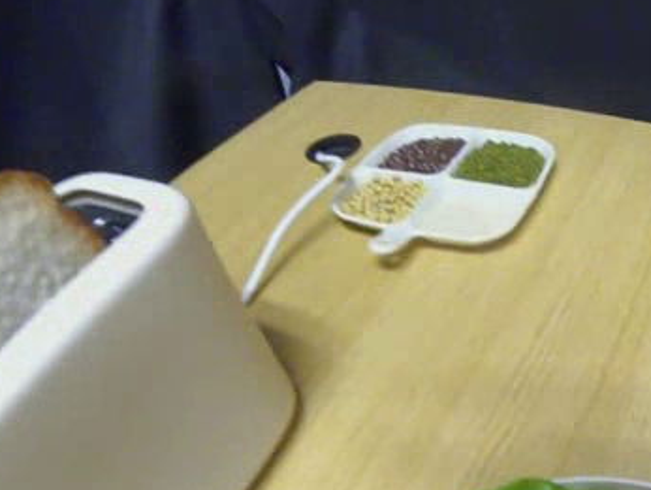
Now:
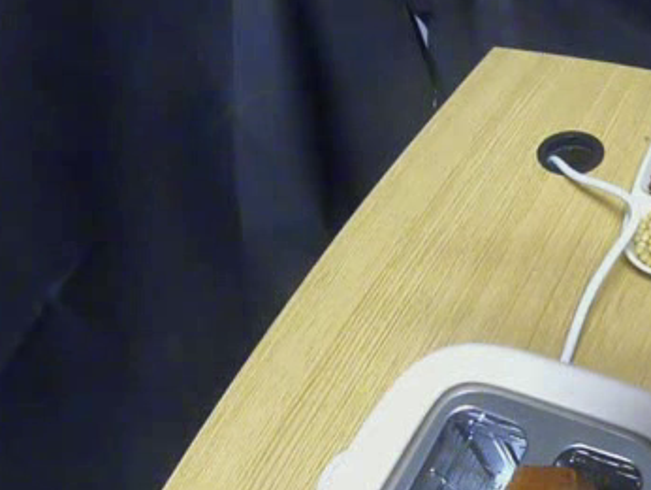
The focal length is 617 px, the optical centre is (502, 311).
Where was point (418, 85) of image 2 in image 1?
hidden
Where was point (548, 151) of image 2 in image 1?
[318, 149]
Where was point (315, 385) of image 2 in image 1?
hidden
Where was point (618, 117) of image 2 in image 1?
[384, 122]
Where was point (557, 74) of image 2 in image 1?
[353, 96]
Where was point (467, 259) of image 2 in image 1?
[220, 224]
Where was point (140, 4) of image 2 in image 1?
[50, 32]
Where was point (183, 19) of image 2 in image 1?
[82, 49]
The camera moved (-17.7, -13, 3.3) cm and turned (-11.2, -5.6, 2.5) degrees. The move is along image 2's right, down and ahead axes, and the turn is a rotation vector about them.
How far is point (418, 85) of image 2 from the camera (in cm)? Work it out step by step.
Same point in image 1: hidden, so can't triangulate
Estimated depth ~ 81.3 cm
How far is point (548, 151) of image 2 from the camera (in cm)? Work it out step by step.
Same point in image 1: (318, 149)
Lens distortion: too large to triangulate
Estimated depth ~ 49.9 cm
